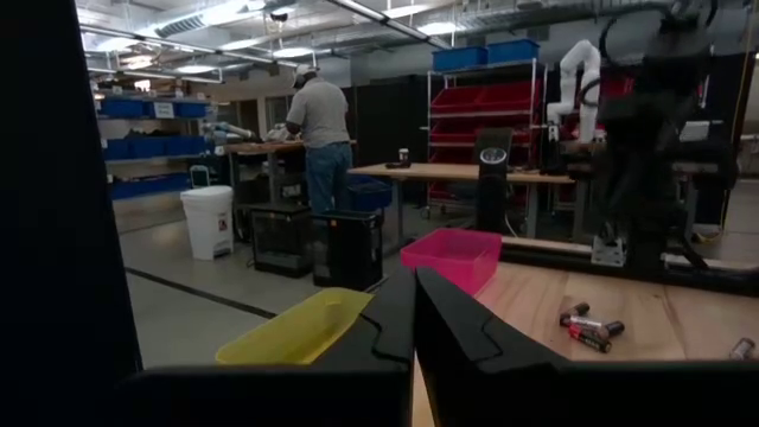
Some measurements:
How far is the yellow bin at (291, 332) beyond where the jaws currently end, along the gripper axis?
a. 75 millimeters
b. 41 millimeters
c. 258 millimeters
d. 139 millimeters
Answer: c. 258 millimeters
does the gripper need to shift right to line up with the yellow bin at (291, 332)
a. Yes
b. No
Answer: b. No
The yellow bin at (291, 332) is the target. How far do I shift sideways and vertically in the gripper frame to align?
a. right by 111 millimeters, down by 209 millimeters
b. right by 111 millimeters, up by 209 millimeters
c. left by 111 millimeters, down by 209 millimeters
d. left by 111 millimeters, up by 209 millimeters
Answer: c. left by 111 millimeters, down by 209 millimeters
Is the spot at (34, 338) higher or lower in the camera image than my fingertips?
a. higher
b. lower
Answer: b. lower
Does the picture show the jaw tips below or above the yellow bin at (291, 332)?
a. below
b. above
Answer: b. above
